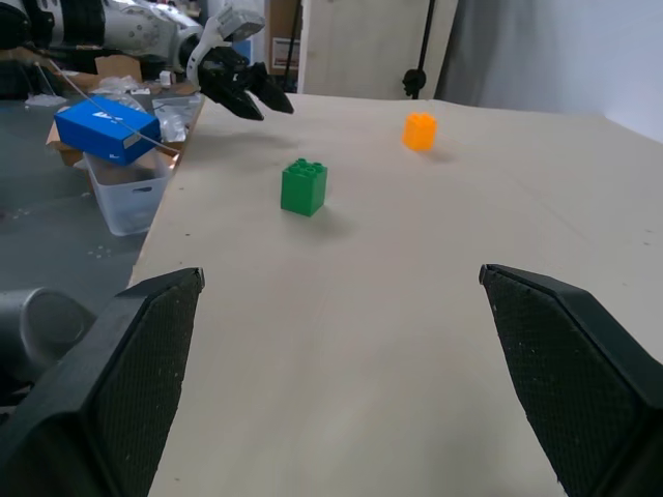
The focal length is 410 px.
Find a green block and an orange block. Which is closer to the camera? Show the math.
Green block: pixel (305, 178), depth ≈ 35.4 cm
Orange block: pixel (420, 124), depth ≈ 53.1 cm
Compare the depths: 35.4 < 53.1
Answer: green block
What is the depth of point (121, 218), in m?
1.239
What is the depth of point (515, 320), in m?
0.088
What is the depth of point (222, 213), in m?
0.360
